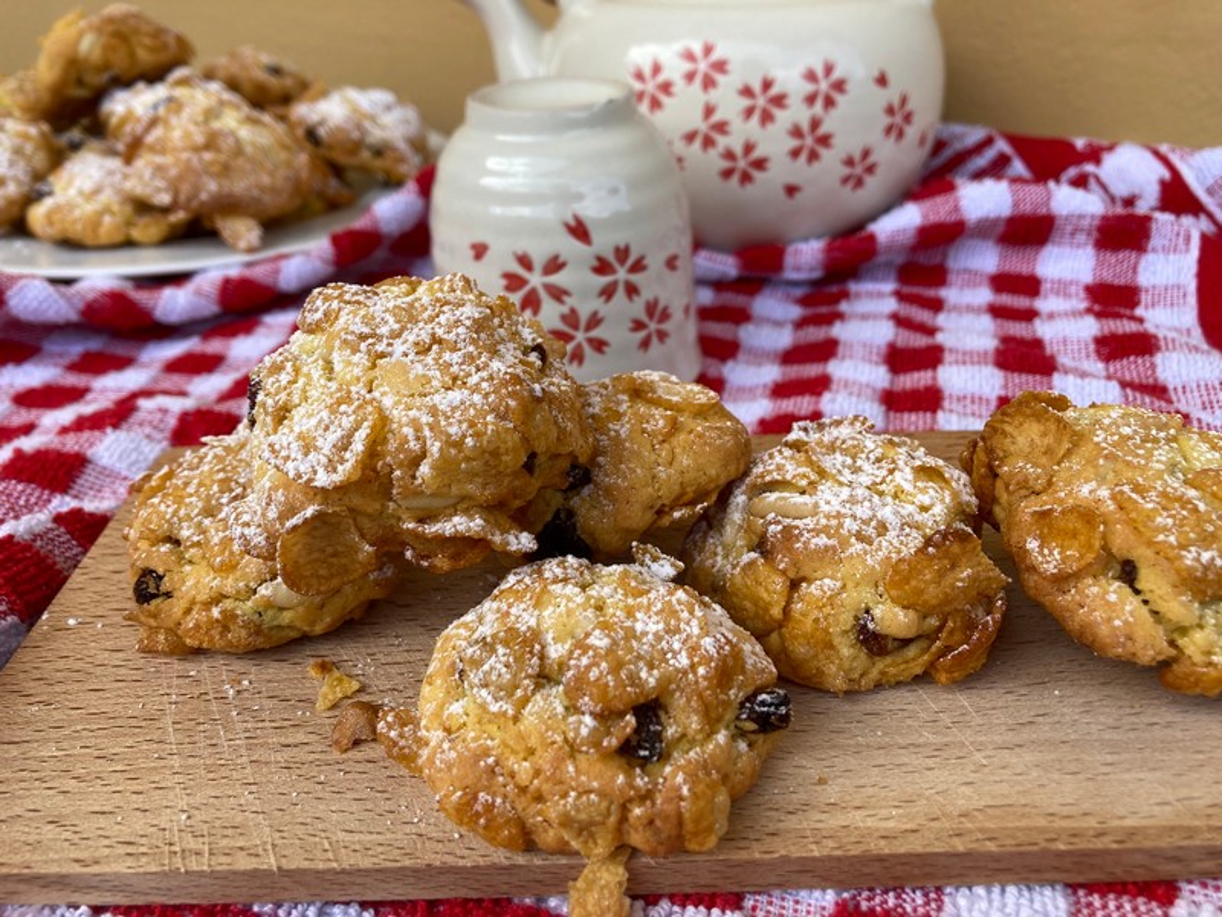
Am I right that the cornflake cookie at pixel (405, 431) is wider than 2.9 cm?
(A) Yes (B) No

A

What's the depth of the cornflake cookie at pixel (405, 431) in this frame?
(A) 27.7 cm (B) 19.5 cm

A

